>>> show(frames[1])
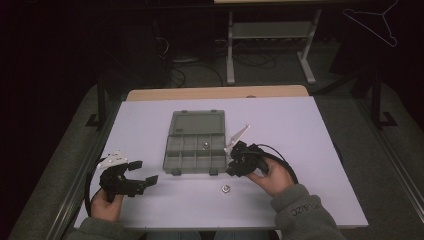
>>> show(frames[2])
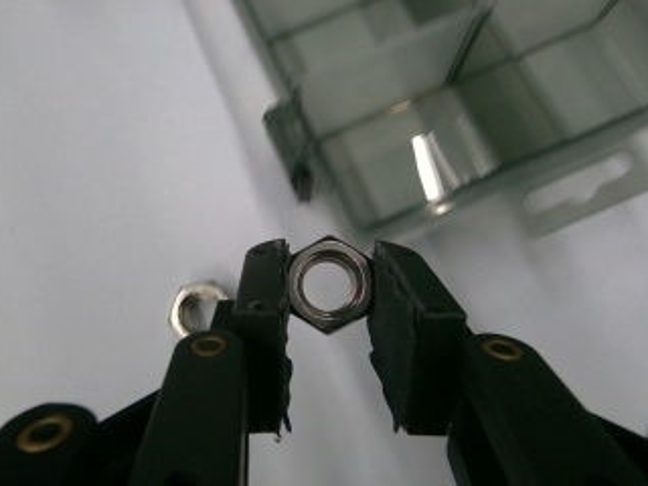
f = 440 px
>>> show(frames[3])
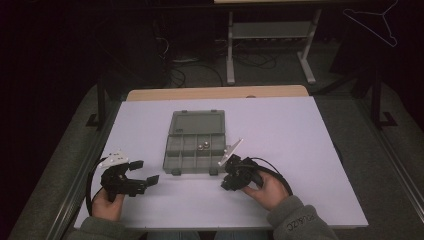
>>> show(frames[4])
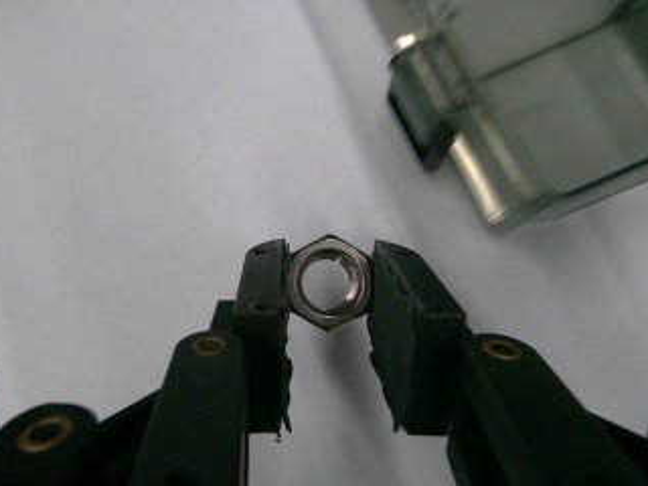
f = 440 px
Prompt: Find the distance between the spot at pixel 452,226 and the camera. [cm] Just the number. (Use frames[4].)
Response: 13.4

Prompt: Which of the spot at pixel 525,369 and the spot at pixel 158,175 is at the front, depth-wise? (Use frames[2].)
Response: spot at pixel 525,369

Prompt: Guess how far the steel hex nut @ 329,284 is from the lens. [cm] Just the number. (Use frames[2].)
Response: 15.5

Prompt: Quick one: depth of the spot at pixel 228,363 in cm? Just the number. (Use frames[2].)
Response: 6.2

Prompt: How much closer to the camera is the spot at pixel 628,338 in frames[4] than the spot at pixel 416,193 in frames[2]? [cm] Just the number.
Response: 3.9

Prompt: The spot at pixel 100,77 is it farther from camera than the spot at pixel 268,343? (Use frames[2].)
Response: Yep

